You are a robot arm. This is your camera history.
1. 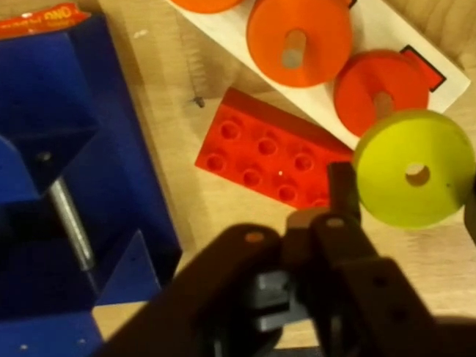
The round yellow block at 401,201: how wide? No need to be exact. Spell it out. Thirty-five millimetres
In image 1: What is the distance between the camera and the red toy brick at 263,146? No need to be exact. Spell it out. Two hundred twenty-two millimetres
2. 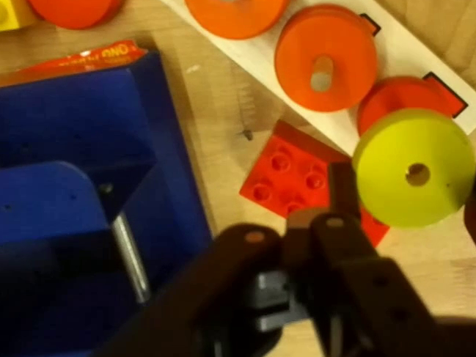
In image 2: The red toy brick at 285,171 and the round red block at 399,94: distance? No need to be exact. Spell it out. Fifty-seven millimetres
